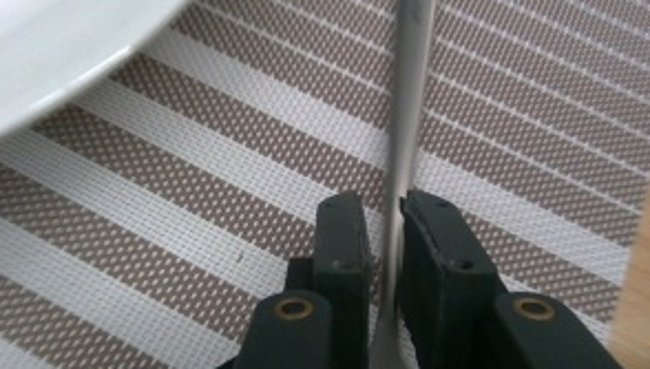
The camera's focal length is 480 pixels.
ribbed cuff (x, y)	Ribbed cuff not visible.
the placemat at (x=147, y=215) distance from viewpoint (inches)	4.8
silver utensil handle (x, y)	(x=410, y=107)
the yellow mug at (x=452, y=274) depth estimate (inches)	Can't see any yellow mug.
